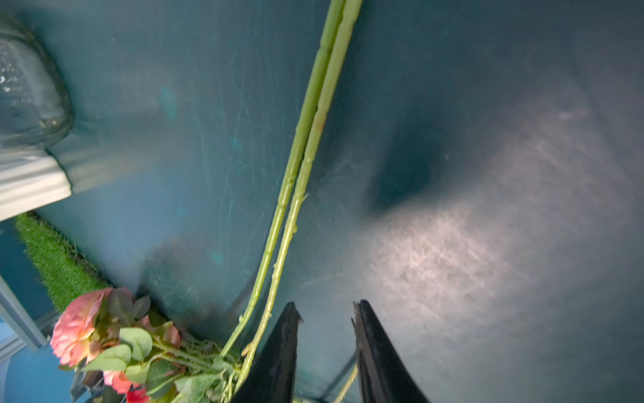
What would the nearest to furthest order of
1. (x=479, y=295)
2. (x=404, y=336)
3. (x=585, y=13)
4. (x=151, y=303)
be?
(x=585, y=13) → (x=479, y=295) → (x=404, y=336) → (x=151, y=303)

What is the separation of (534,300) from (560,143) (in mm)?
63

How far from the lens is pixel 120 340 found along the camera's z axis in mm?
258

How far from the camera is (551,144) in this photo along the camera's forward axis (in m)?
0.074

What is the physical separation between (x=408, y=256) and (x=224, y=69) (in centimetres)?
12.8

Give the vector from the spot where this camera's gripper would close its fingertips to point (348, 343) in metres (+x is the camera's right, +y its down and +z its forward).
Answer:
(0.019, 0.047, 0.063)

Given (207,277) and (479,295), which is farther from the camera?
(207,277)

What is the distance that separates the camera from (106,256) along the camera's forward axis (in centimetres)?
31.0

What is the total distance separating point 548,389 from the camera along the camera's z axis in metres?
0.108

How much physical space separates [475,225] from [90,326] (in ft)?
1.219

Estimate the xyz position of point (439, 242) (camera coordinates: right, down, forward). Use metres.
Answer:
(0.054, 0.021, 0.102)

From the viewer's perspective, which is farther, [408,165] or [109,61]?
[109,61]

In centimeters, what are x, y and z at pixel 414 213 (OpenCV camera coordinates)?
(4.2, 0.8, 10.2)

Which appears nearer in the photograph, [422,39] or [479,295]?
[422,39]

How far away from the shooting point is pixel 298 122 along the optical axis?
0.352 ft

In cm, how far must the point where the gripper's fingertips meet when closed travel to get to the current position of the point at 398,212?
5.6

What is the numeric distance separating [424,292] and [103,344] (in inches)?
13.52

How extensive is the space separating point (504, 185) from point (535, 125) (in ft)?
0.068

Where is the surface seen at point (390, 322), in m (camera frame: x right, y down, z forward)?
(0.042, 0.072, 0.134)

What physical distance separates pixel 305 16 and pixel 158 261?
26.5 centimetres

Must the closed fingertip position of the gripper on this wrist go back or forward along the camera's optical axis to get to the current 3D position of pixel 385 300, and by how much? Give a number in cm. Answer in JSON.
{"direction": "forward", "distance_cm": 3.4}

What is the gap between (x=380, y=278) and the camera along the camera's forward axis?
0.408 ft

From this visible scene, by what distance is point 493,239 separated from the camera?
0.302 feet

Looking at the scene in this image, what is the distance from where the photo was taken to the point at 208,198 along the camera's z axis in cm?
16.3

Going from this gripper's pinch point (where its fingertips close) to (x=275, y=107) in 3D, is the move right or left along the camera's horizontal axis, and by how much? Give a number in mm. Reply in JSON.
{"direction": "left", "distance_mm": 23}

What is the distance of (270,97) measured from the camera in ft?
0.362

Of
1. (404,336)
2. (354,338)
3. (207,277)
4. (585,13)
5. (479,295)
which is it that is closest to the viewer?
(585,13)
